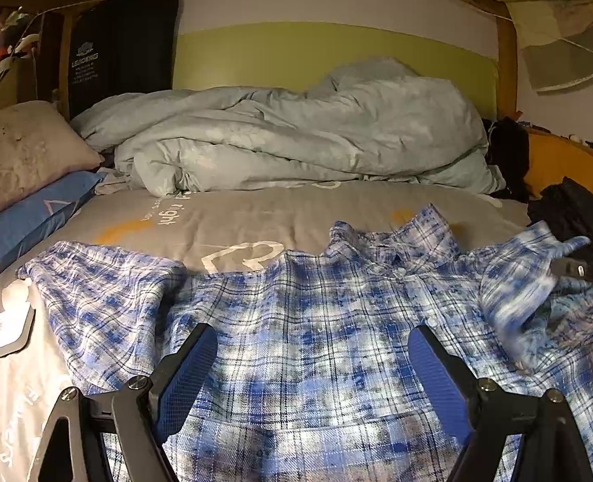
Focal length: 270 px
pixel x=279, y=232 z-depth - 46.1 cm.
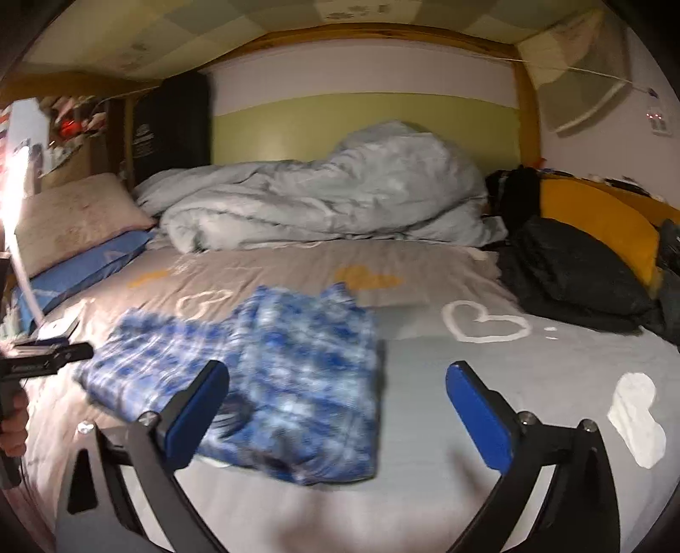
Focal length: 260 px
pixel x=318, y=346 z-depth - 22.0 cm.
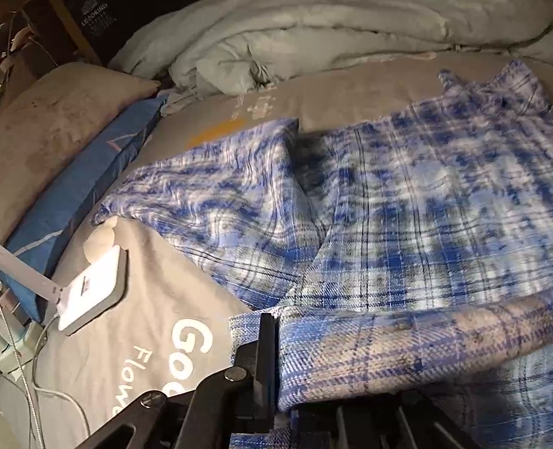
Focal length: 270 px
pixel x=255, y=163 z-depth - 29.0 cm.
